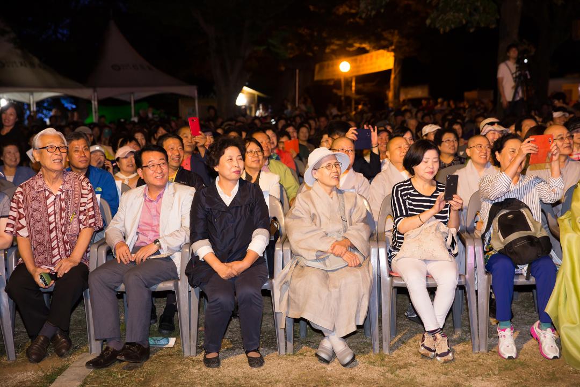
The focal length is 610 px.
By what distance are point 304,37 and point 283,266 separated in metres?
24.4

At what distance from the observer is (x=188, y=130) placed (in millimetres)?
7320

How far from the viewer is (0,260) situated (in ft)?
15.7

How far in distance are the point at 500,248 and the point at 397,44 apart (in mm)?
25397

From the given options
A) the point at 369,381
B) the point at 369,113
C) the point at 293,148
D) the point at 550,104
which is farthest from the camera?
the point at 369,113

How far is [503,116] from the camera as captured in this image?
10.5m

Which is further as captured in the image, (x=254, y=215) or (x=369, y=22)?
(x=369, y=22)

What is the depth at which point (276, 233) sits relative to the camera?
5598mm

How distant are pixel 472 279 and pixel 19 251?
11.9ft

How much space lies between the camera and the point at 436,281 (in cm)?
450

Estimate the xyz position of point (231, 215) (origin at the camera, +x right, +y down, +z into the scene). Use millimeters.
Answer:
(-456, 170, 4754)

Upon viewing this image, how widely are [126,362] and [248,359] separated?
3.03 feet

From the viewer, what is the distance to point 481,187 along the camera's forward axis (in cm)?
494

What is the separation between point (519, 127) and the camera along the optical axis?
7.70 metres

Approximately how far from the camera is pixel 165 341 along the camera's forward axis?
4.86 m

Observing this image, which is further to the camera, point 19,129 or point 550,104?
point 550,104

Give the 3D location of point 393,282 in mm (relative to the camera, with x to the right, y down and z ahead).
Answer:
(782, 673, 4570)

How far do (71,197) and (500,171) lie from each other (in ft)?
11.7

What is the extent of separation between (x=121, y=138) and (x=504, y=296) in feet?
17.7

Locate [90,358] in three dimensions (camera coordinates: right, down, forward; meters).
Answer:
(-1.51, 1.25, 4.61)

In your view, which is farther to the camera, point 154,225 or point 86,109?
point 86,109

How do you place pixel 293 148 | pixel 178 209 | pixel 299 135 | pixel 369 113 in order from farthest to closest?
1. pixel 369 113
2. pixel 299 135
3. pixel 293 148
4. pixel 178 209

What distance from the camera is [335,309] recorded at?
4465 millimetres
